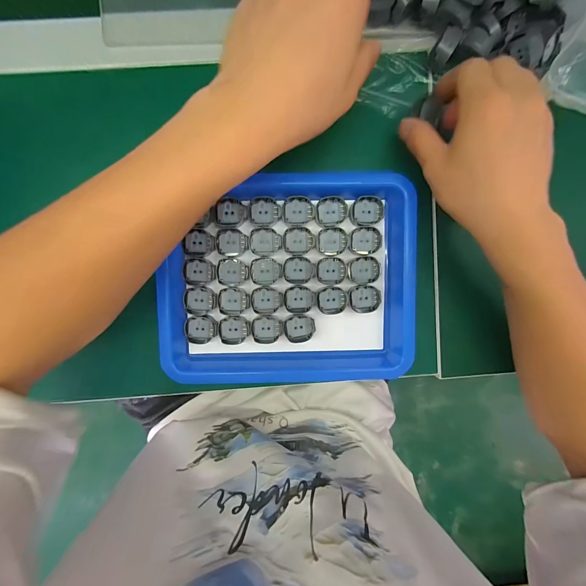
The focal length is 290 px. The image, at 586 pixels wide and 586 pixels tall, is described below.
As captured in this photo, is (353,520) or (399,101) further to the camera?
(399,101)

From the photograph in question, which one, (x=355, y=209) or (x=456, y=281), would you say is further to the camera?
(x=456, y=281)

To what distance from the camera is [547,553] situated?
8.84 inches

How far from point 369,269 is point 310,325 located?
7.3cm

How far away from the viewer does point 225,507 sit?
23.6 centimetres

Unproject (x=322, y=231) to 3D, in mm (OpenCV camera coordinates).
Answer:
(26, -54, 255)

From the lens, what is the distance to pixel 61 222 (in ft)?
0.502

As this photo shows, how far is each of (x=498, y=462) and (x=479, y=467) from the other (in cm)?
7.7

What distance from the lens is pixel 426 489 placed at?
1027mm

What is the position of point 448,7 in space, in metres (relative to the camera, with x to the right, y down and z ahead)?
(0.122, -0.225, 0.227)

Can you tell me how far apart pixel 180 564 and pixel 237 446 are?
0.307 feet

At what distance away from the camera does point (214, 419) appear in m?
0.304

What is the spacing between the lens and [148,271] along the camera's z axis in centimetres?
19.5

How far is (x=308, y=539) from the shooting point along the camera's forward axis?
0.672 ft

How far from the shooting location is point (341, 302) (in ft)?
0.853

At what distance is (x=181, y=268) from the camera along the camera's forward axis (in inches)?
9.95

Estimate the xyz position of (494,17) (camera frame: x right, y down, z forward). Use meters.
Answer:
(0.158, -0.216, 0.227)

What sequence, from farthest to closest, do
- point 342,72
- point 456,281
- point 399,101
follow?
1. point 456,281
2. point 399,101
3. point 342,72

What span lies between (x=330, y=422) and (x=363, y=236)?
8.73 inches

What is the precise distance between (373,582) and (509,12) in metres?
0.420

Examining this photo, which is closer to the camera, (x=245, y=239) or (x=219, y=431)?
(x=245, y=239)

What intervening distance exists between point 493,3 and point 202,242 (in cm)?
30.3

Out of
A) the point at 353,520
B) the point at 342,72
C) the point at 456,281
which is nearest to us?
the point at 342,72
